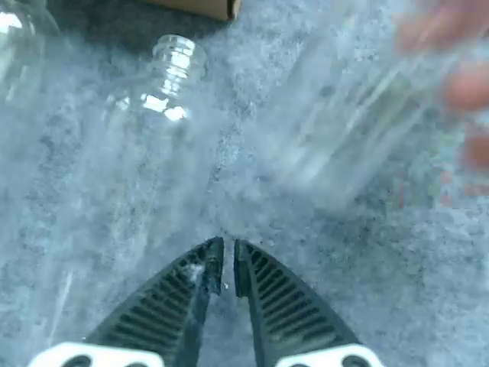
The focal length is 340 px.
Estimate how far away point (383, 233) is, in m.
0.138
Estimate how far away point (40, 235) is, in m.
0.130
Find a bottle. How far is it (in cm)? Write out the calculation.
Location: (352, 97)
Edges: (298, 192), (393, 41)
Size in the image = sqrt((393 - 298)^2 + (192 - 41)^2) = 178 px
Real size ≈ 7.8 cm
Distance = focal length * real size / size in the image = 340 * 7.8 / 178 = 14.9 cm
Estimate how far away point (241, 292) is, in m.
0.112
